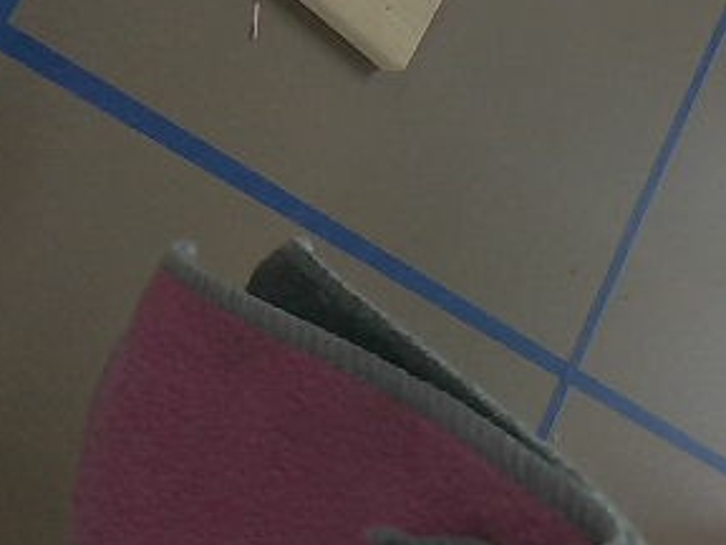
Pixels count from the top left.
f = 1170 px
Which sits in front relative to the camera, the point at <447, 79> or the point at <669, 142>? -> The point at <447, 79> is nearer.
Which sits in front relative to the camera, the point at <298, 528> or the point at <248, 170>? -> The point at <298, 528> is nearer.
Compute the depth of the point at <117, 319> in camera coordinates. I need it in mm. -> About 485 millimeters from the camera.
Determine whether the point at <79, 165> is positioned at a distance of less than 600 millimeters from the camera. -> yes
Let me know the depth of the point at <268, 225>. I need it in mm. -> Approximately 522 millimeters.
